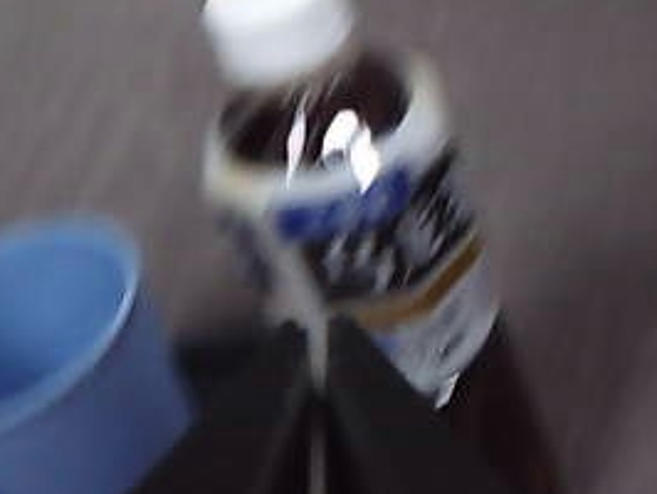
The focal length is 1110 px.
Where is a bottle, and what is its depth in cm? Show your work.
Location: (332, 184)
Edges: (218, 211), (456, 149)
Apparent size = √((456 - 218)² + (211 - 149)²) = 246 px
True size ≈ 5.7 cm
Distance = focal length · true size / apparent size = 1110 · 5.7 / 246 = 25.7 cm
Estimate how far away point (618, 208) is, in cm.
45.6
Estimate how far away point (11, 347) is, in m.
0.380
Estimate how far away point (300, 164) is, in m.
0.247
